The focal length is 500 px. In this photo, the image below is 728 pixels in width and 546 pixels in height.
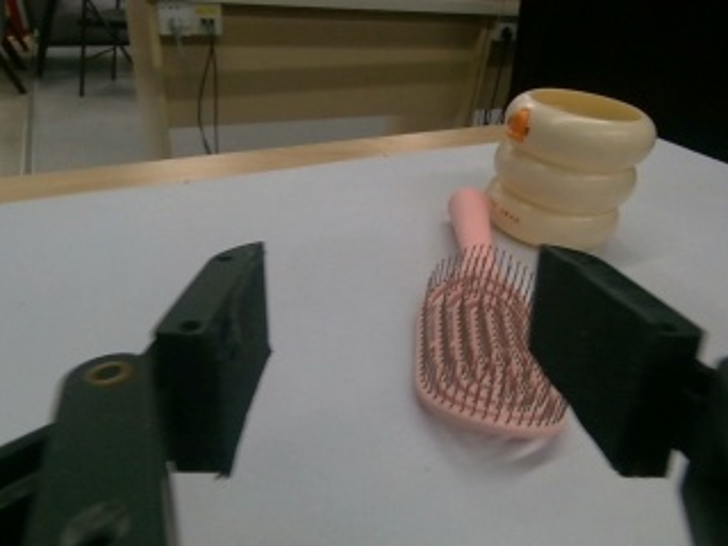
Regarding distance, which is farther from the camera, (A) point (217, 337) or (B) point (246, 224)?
(B) point (246, 224)

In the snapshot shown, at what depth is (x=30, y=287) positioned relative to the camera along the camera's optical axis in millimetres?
277

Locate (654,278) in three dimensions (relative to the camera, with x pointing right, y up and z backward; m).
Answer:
(0.211, -0.004, -0.363)

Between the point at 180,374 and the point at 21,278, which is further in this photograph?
the point at 21,278

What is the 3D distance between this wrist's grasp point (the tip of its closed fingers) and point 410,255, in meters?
0.243

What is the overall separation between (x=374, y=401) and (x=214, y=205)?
0.723 ft

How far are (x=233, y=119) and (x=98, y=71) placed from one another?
7.023ft

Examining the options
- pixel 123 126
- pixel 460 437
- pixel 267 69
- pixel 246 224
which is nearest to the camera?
pixel 460 437

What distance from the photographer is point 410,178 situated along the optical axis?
1.520ft

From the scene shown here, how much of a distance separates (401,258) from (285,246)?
82 mm

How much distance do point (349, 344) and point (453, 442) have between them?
0.252 ft

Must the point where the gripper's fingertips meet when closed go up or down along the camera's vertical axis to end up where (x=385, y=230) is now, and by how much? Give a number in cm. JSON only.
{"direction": "up", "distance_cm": 3.4}

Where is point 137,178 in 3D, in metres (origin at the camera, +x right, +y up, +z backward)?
(-0.210, 0.087, -0.450)

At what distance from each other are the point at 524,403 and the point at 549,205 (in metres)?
0.176

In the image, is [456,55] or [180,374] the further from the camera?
[456,55]

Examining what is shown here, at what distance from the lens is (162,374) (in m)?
0.072

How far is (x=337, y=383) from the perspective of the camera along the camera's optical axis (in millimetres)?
245

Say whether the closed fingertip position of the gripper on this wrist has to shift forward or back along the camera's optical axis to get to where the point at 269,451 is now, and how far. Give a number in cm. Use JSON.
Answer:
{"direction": "forward", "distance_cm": 9.8}

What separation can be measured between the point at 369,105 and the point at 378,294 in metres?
1.546

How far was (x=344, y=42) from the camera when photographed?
1.580 m

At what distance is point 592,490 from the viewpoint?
212 millimetres

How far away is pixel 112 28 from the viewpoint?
2762 millimetres

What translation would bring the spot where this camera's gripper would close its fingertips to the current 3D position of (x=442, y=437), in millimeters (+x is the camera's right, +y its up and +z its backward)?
(29, -73, -114)

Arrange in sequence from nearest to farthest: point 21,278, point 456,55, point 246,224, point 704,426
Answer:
point 704,426, point 21,278, point 246,224, point 456,55

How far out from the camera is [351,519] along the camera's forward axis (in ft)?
0.620

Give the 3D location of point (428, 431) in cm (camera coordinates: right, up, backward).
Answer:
(3.0, -7.3, -22.8)

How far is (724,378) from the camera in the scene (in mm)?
68
